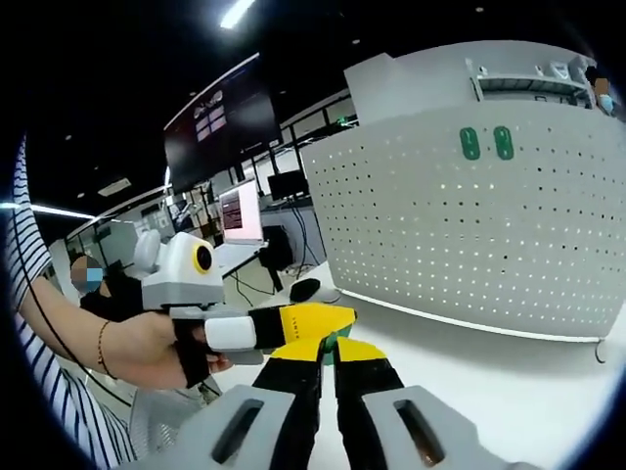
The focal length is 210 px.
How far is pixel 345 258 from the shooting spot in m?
0.472

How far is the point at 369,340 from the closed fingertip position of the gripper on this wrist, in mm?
275

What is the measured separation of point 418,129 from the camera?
24.8 centimetres

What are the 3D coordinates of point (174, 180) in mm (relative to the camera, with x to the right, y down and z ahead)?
(-676, -268, 716)

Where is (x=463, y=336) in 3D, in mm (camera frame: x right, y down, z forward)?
(249, 174, 284)

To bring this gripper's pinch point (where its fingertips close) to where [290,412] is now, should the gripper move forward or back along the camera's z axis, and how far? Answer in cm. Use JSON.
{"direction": "back", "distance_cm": 8.2}

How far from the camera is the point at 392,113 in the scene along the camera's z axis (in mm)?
2279

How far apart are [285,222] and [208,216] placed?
244.3cm

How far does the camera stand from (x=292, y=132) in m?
4.268

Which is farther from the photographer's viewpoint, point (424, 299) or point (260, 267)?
point (260, 267)

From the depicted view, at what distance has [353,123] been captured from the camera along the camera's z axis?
10.918 ft

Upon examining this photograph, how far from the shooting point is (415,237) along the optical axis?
327 mm

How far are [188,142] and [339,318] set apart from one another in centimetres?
86.5

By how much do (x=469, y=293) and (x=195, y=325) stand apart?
376 mm

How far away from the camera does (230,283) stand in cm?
261.3

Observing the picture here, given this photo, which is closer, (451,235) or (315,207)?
(451,235)

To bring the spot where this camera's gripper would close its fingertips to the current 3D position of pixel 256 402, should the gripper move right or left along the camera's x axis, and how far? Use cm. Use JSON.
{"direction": "left", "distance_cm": 3.3}

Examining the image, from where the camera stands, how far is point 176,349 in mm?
125

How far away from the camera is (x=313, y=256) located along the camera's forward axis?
237.5 centimetres

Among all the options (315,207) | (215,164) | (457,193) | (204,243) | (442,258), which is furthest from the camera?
(215,164)

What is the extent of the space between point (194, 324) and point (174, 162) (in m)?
0.901

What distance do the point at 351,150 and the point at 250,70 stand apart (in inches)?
18.99

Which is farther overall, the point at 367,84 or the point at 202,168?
the point at 367,84

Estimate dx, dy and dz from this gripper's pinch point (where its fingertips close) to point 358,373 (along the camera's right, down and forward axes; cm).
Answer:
(0.1, -0.4, -6.0)

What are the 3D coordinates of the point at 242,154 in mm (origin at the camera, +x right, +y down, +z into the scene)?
(-262, -271, 572)

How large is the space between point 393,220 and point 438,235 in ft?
0.276

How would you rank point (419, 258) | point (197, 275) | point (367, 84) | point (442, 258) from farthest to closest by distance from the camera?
point (367, 84) → point (419, 258) → point (442, 258) → point (197, 275)
